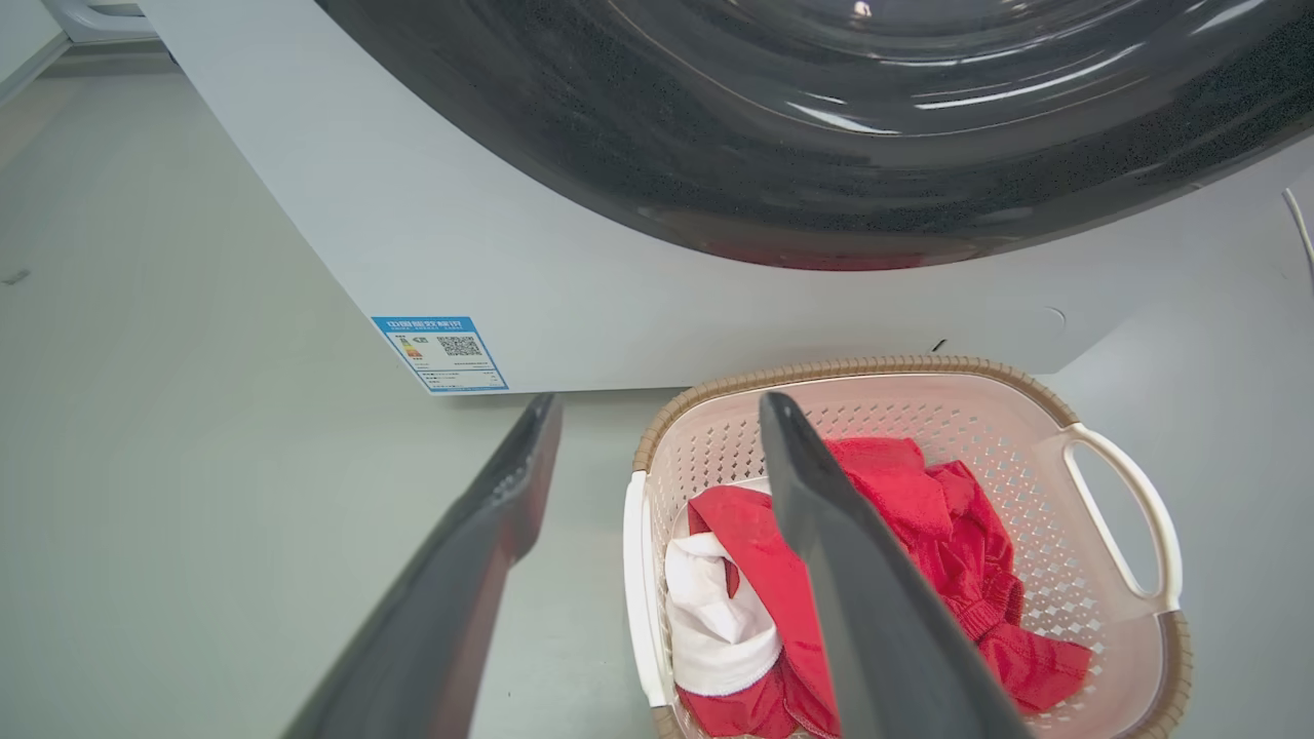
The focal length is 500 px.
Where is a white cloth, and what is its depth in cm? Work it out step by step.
Position in the image: (723, 627)
Endpoints: (713, 534), (730, 693)
Span in pixels = sqrt((730 - 713)^2 + (693 - 534)^2) = 160 px
Real span ≈ 10.1 cm
Distance = focal length * real span / span in pixels = 500 * 10.1 / 160 = 31.6 cm
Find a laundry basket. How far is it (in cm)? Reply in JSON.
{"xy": [960, 403], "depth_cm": 36.0}
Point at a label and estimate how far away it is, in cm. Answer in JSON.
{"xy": [435, 342], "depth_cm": 37.1}
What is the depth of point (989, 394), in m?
0.346
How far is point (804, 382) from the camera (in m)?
0.344
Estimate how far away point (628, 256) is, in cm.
29.8
